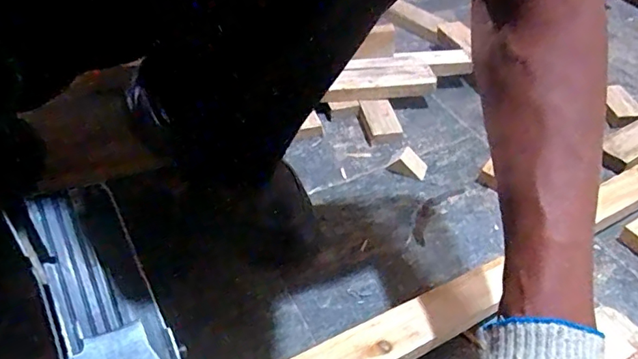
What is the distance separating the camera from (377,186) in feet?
1.812

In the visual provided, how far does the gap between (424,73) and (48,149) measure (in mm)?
434

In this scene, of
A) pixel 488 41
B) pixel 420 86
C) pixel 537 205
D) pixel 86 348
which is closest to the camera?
pixel 86 348

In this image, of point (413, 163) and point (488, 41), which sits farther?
point (413, 163)

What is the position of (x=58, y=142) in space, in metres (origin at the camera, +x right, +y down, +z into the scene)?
(-0.222, -0.031, 0.453)

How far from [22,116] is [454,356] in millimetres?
410

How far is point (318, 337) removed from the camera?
0.425m

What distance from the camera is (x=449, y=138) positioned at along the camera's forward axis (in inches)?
24.14

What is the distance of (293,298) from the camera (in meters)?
0.453

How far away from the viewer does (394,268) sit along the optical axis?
475 mm

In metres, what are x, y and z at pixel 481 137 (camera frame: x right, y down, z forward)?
(0.201, -0.052, 0.614)

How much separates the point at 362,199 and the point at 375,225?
3.9cm

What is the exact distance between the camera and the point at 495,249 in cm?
48.8

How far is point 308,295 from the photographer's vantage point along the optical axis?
0.456 meters

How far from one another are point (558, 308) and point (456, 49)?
49.6 centimetres

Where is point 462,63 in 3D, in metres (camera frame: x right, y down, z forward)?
(0.190, -0.151, 0.660)

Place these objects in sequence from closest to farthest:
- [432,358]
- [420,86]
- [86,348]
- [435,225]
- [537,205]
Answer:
[86,348], [537,205], [432,358], [435,225], [420,86]

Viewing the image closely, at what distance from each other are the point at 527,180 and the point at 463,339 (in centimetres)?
18.6

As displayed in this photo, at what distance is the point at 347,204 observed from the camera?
21.12 inches

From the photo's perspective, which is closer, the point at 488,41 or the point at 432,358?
the point at 488,41

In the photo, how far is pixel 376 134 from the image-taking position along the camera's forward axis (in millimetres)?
594

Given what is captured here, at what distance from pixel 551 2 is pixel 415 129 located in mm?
328

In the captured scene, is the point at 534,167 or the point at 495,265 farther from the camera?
the point at 495,265
